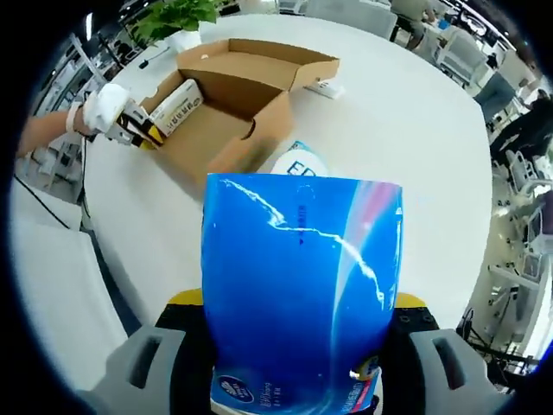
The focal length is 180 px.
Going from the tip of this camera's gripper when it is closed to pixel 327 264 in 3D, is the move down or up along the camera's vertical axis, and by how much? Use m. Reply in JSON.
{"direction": "up", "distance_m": 0.037}

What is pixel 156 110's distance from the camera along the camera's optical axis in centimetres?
23.8

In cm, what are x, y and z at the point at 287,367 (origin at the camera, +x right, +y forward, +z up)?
(0.0, 5.6, -6.6)

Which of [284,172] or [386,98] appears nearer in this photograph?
[284,172]

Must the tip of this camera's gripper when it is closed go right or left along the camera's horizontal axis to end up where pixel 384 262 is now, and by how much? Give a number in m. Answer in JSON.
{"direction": "right", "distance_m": 0.027}

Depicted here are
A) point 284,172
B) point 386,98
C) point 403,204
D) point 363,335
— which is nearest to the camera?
point 363,335

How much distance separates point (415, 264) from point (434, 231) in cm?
7.1

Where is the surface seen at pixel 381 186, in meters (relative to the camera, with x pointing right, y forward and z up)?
(0.038, 0.066, 0.010)

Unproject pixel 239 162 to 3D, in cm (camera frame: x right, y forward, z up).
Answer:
(-5.9, 21.4, 6.0)

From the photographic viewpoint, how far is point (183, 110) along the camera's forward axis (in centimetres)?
28.3

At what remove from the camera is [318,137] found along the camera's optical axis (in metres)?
0.28

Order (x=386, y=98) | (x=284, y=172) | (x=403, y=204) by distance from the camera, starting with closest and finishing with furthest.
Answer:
(x=284, y=172) < (x=403, y=204) < (x=386, y=98)

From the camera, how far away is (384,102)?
0.986ft

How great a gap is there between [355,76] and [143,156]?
514 mm

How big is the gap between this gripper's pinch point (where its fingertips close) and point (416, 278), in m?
0.21

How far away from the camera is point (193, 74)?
249mm

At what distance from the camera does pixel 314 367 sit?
0.183ft

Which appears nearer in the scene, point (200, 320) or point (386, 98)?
point (200, 320)

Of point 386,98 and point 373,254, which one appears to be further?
point 386,98

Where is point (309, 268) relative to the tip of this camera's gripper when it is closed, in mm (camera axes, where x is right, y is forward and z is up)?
(-3, -65, 35)

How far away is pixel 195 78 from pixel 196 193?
0.24 m

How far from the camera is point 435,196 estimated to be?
0.805ft

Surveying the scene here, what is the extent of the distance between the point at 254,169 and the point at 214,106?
7.26 inches

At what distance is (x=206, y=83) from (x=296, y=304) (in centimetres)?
37.6

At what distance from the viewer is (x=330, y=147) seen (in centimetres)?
27.0

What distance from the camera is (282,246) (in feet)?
0.21

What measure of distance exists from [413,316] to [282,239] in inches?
2.98
